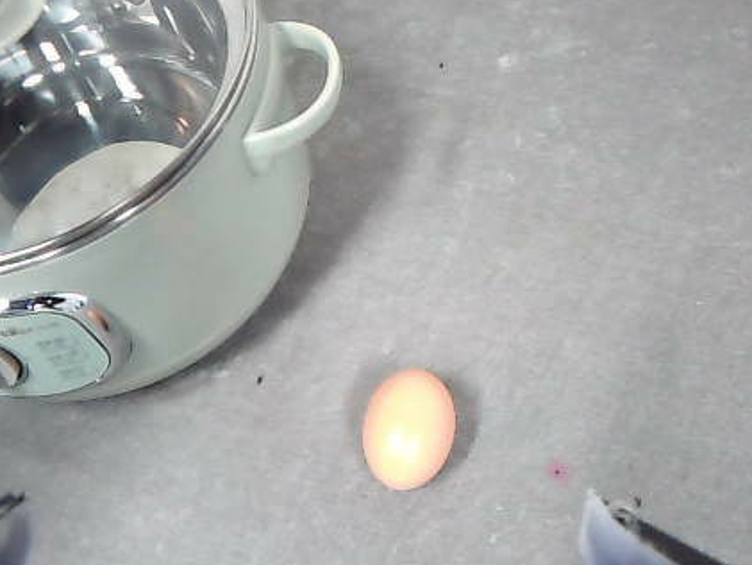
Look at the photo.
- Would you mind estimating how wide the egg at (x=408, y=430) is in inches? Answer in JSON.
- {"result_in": 1.7}
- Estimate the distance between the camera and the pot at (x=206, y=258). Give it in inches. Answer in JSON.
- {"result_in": 14.3}
